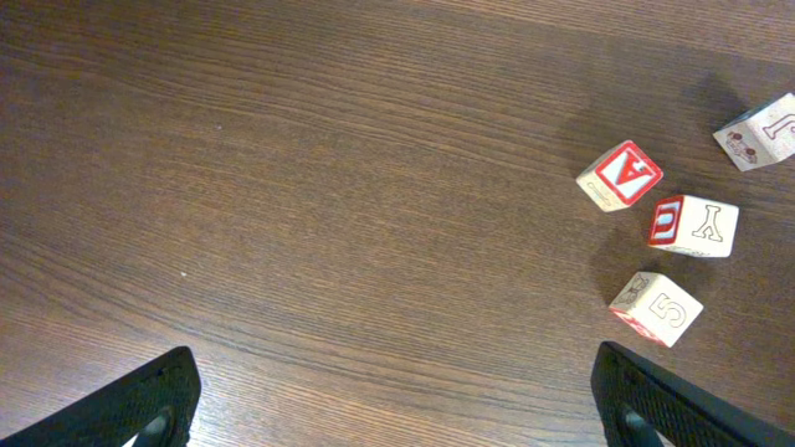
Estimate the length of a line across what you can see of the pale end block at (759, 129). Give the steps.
True span ≈ 3.3 cm
Endpoints: (751, 110), (774, 162)
Span in the image = sqrt((774 - 751)^2 + (162 - 110)^2) = 57 px
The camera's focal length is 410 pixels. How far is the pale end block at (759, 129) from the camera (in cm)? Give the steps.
Depth = focal length * true span / span in the image = 410 * 3.3 / 57 = 23.7 cm
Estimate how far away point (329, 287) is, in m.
0.276
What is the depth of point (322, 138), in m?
0.285
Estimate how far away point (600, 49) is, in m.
0.275
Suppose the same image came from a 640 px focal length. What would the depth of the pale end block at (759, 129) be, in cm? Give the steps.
Depth = focal length * true span / span in the image = 640 * 3.3 / 57 = 37.1 cm
